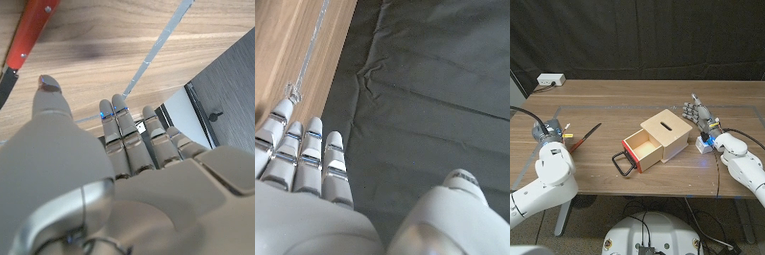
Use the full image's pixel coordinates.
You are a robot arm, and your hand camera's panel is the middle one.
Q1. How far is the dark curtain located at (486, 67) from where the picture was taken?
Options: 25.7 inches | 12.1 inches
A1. 25.7 inches

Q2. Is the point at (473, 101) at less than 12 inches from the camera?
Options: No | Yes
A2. No

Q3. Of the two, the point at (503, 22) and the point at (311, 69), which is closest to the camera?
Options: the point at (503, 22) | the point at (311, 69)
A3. the point at (311, 69)

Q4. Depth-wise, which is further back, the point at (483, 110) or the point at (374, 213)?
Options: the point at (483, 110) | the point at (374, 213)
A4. the point at (483, 110)

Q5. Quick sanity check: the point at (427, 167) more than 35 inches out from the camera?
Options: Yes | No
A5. No

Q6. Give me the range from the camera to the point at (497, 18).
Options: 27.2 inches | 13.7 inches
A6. 27.2 inches

